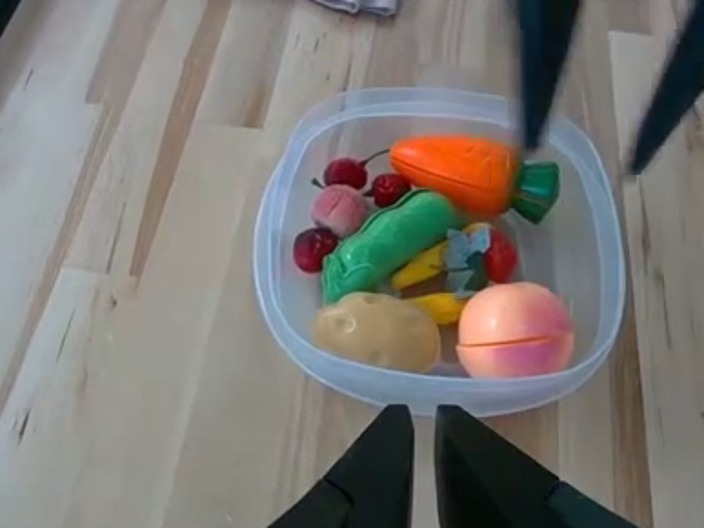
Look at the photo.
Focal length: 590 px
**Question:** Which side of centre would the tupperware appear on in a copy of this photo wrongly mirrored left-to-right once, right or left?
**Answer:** Left

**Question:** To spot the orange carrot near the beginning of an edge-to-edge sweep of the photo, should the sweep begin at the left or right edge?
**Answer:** Right

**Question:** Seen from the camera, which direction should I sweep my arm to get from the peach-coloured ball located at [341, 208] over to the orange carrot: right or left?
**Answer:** Right

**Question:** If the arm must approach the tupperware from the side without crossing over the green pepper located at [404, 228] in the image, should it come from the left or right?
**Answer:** Right

